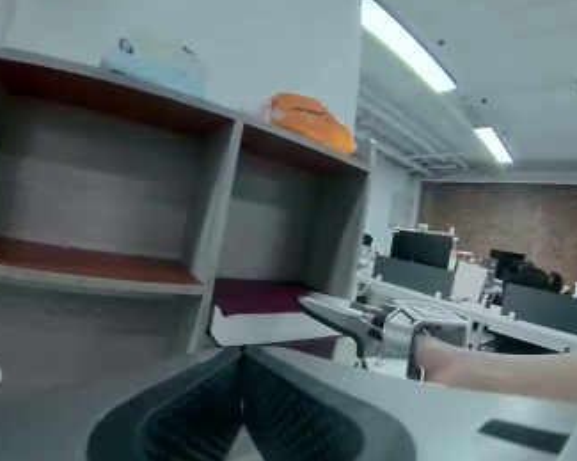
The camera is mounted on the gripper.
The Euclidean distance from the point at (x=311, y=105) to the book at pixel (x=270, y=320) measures 33.6 centimeters.
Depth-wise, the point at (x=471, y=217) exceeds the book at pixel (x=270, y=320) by 437.8 centimeters.
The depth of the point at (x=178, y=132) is 36.7 centimeters.
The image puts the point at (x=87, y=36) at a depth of 27.1 centimeters.
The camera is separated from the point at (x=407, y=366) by 22.8 centimeters.
